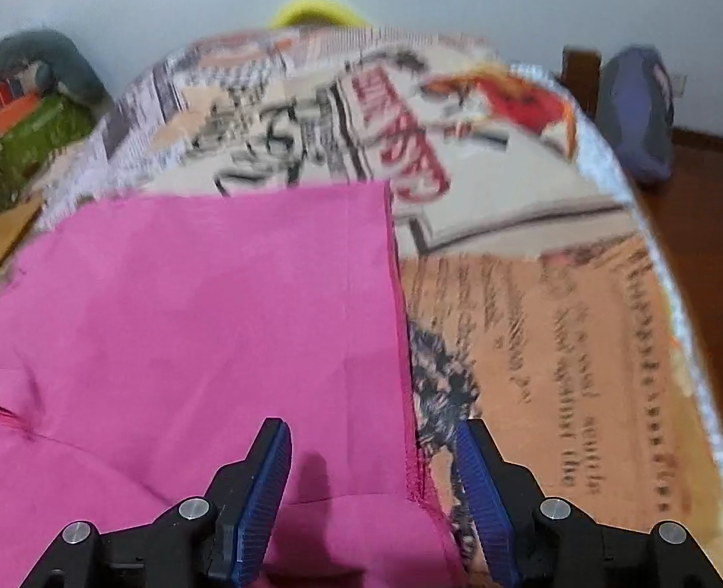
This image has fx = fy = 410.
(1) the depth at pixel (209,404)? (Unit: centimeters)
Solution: Estimated at 15.1 cm.
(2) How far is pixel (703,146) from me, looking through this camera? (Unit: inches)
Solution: 44.2 in from the camera.
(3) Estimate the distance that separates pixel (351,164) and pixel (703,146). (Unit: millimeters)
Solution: Looks like 1660 mm.
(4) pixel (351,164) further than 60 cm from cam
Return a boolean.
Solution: false
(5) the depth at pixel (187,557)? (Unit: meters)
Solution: It's roughly 0.058 m from the lens.
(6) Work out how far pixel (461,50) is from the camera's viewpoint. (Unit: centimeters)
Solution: 39.2 cm.
